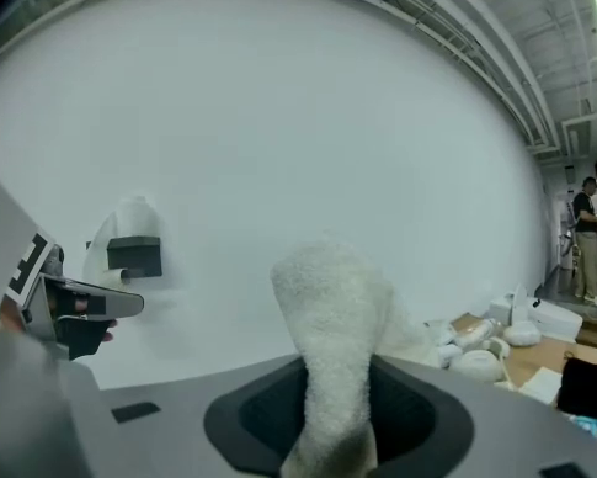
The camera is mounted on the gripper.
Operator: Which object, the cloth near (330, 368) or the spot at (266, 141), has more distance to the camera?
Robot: I'd go with the spot at (266, 141).
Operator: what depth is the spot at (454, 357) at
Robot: Looks like 36.4 centimetres.
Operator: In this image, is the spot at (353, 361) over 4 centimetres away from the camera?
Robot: yes
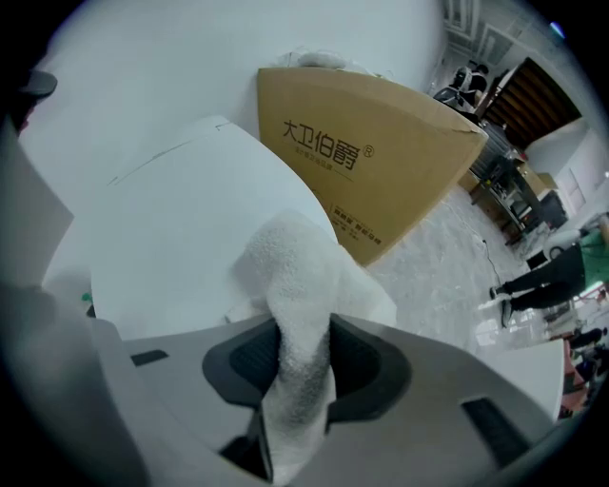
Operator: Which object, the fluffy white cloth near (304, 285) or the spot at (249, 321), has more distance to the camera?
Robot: I'd go with the fluffy white cloth near (304, 285).
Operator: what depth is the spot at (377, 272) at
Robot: Looks like 68.8 centimetres.
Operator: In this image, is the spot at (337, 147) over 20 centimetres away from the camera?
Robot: yes
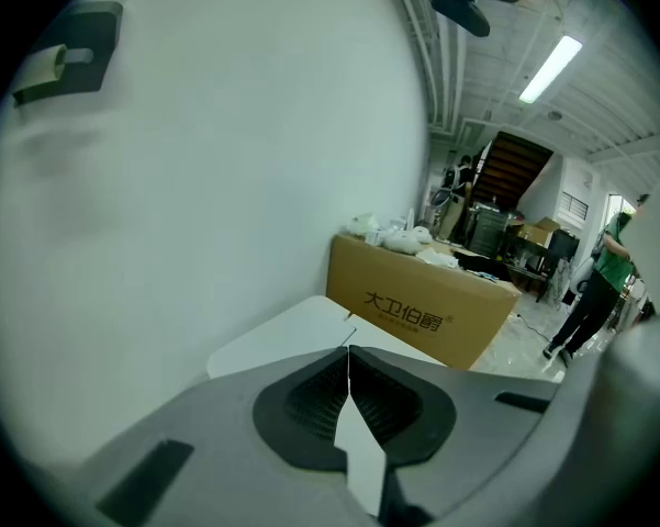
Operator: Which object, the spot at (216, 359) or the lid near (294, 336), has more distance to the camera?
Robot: I'd go with the lid near (294, 336).
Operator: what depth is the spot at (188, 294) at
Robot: Looks like 31.1 centimetres.
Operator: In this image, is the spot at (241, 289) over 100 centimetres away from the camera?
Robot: no
